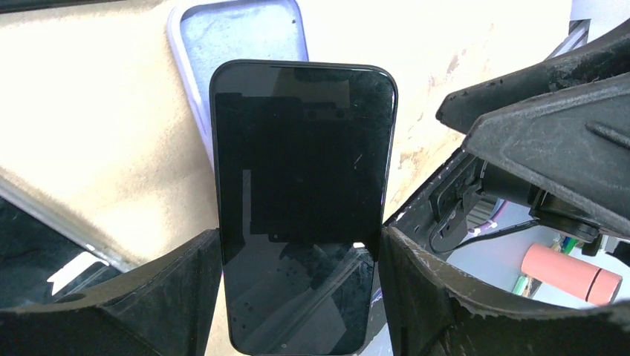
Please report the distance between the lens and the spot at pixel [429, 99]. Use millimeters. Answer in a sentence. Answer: The spot at pixel [429, 99] appears at a camera distance of 293 millimeters.
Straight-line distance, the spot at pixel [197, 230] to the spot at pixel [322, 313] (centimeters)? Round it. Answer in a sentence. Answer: The actual distance between the spot at pixel [197, 230] and the spot at pixel [322, 313] is close to 9 centimeters.
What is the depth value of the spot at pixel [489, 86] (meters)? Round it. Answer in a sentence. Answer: The distance between the lens and the spot at pixel [489, 86] is 0.14 meters.
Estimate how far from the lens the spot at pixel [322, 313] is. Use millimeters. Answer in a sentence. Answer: In this image, the depth of the spot at pixel [322, 313] is roughly 155 millimeters.
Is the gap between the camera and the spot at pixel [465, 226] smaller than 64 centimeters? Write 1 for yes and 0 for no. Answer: 1
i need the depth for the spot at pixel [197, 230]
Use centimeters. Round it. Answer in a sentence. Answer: The camera sees the spot at pixel [197, 230] at a depth of 19 centimeters.
